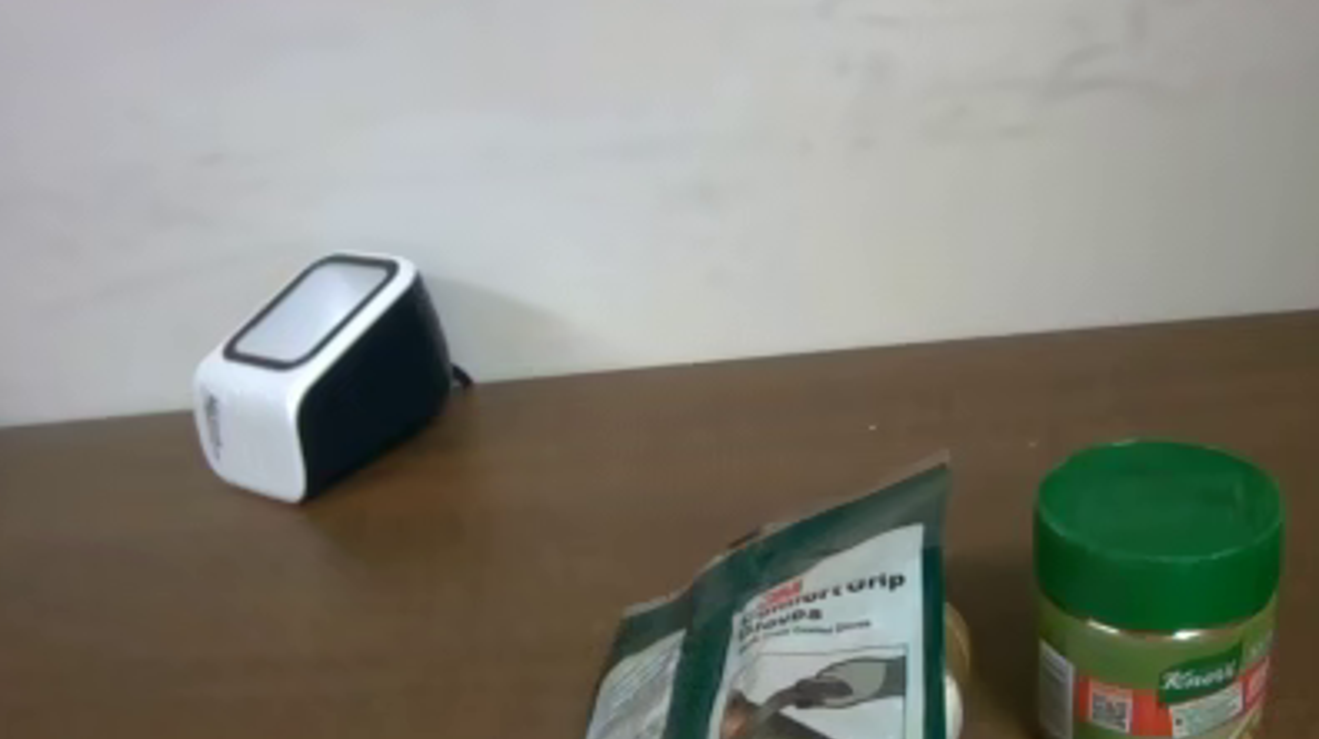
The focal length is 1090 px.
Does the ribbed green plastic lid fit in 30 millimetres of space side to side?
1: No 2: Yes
1
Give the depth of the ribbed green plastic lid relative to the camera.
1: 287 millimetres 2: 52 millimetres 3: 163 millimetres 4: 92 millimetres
1
